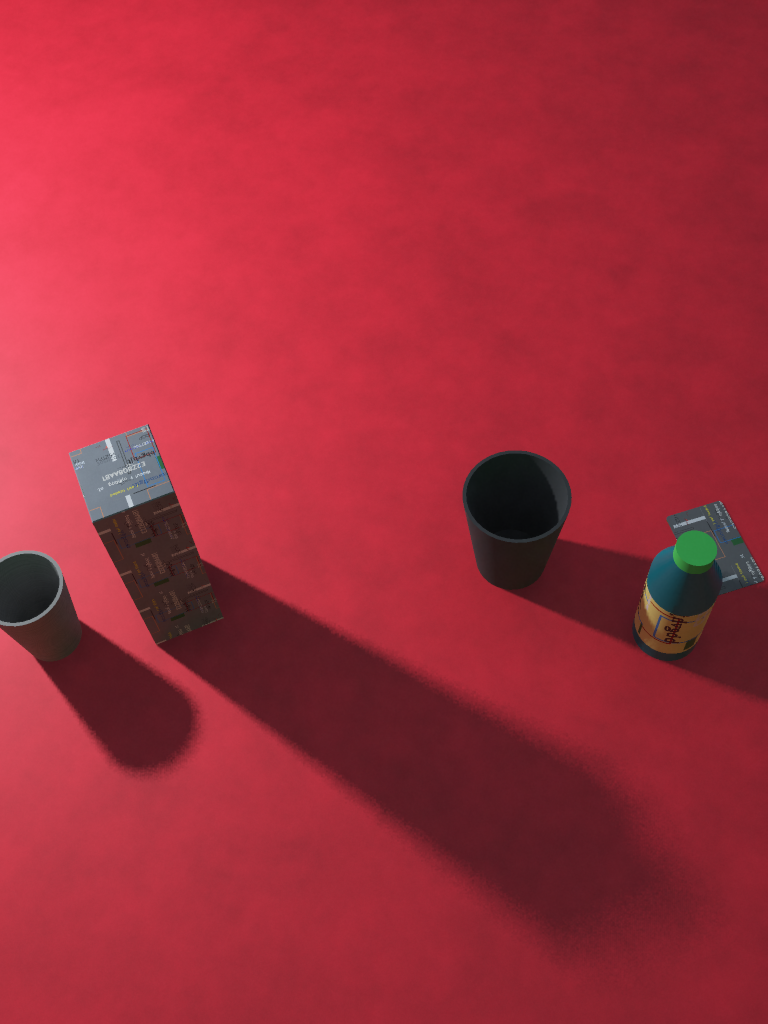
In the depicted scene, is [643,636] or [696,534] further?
[643,636]

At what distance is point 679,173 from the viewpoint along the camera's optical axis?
1249 mm

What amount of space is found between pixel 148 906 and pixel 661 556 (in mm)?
475

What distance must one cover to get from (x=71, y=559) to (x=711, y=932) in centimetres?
61.7

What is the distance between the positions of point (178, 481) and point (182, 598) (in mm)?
166

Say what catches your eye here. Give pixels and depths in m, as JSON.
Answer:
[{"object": "bottle", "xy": [678, 597], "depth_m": 0.871}, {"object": "cup", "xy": [515, 511], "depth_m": 1.005}]

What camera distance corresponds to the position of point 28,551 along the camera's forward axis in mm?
936

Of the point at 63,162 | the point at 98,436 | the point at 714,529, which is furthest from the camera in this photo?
the point at 63,162

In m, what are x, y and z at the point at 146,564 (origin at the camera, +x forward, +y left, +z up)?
(0.882, 0.182, -0.040)

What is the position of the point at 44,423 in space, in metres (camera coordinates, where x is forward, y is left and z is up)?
(1.117, 0.330, 0.086)

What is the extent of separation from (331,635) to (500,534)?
0.577 ft

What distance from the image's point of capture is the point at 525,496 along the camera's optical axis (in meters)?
0.99

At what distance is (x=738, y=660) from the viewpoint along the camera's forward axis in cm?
95.6

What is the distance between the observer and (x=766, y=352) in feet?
3.67

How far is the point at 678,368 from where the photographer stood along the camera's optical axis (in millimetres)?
1114

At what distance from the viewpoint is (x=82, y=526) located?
105.4 cm

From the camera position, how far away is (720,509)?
1030 millimetres
